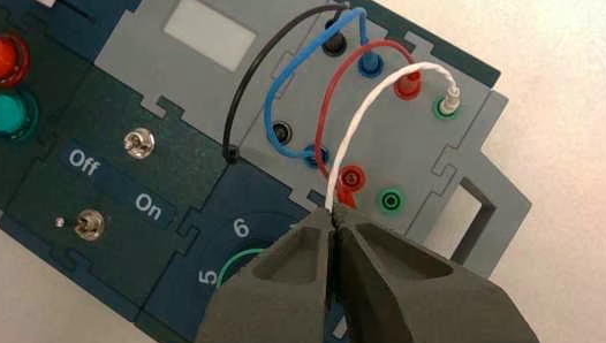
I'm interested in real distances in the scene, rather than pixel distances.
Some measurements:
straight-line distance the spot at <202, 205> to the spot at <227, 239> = 2.3 centimetres
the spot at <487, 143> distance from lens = 33.7 centimetres
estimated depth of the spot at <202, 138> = 26.9 centimetres
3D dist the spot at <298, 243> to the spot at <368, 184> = 15.3 centimetres
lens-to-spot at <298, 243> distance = 10.9 centimetres
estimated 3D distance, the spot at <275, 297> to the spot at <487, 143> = 28.9 centimetres
